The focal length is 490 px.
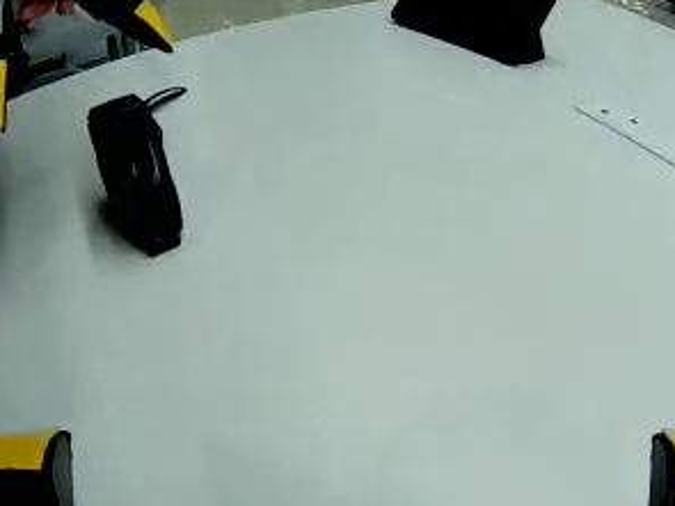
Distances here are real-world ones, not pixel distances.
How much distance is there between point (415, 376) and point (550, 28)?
68.3 centimetres

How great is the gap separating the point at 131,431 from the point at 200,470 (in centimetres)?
4.2

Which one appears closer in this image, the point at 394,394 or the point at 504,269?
the point at 394,394

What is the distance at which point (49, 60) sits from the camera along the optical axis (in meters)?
0.894

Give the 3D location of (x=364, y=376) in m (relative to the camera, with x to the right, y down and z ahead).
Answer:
(0.014, 0.063, 0.241)

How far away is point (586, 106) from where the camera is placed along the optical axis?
46.6cm

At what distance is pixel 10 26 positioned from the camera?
25.5cm

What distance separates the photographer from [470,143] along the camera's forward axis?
0.404 meters

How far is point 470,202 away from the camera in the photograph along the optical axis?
0.344 metres

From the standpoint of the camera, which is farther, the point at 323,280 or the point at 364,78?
the point at 364,78

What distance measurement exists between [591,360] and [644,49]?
68.1 cm

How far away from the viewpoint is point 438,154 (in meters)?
0.390

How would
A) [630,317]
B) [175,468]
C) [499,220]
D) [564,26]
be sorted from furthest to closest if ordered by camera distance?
[564,26] → [499,220] → [630,317] → [175,468]

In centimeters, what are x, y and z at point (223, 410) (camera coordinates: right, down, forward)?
(-5.6, 7.8, 22.6)

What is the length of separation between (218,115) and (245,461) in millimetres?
339

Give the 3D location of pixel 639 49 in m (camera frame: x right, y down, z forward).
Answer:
(0.502, -0.328, 0.640)

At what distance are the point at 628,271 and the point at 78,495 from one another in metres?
0.349

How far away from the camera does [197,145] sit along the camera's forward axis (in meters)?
0.406

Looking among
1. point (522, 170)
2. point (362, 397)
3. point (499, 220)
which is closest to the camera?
point (362, 397)

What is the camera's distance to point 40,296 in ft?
0.912

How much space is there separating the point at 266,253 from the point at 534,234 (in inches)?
7.14

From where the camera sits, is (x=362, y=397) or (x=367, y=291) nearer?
(x=362, y=397)

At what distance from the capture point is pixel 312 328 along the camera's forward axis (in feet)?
0.866
